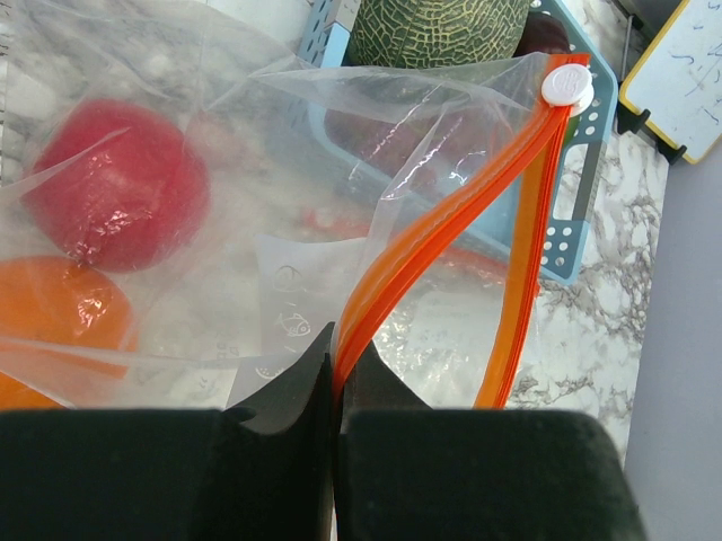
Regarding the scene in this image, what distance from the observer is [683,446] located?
685 millimetres

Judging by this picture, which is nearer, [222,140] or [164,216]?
[164,216]

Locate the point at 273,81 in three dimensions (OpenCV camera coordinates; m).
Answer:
(-0.061, -0.130, 0.293)

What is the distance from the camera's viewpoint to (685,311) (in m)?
0.703

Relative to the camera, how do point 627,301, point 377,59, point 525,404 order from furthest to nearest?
point 627,301 → point 525,404 → point 377,59

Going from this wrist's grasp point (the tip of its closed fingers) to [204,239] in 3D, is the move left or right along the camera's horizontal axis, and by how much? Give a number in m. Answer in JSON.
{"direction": "left", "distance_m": 0.094}

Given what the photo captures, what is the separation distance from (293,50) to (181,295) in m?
0.185

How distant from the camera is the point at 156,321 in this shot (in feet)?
0.870

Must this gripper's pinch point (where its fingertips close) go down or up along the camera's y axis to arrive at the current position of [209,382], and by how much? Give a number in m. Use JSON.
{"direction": "down", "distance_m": 0.051}

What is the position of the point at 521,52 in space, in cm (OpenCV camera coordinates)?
(11.0, -15.8, 30.9)

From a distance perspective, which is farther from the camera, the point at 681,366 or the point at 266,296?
the point at 681,366

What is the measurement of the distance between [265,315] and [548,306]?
36.7cm

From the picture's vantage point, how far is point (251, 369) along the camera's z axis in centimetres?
29.9

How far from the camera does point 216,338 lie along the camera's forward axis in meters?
0.288

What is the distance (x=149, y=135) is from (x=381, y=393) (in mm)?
235

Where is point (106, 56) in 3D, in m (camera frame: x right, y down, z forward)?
(-0.142, -0.121, 0.241)

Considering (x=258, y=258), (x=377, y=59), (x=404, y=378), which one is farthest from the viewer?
(x=404, y=378)

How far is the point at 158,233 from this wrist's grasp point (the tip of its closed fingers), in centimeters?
16.2

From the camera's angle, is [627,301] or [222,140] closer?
[222,140]

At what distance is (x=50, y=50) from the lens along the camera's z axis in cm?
22.6

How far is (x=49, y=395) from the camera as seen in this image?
229mm

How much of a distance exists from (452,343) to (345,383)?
317 millimetres

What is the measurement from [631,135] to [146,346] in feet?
2.213

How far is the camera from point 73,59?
0.232 metres

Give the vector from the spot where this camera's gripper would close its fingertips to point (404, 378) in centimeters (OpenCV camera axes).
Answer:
(4.2, 7.2, 24.7)

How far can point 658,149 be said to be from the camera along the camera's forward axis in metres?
0.685

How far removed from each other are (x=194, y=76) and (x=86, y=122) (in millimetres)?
69
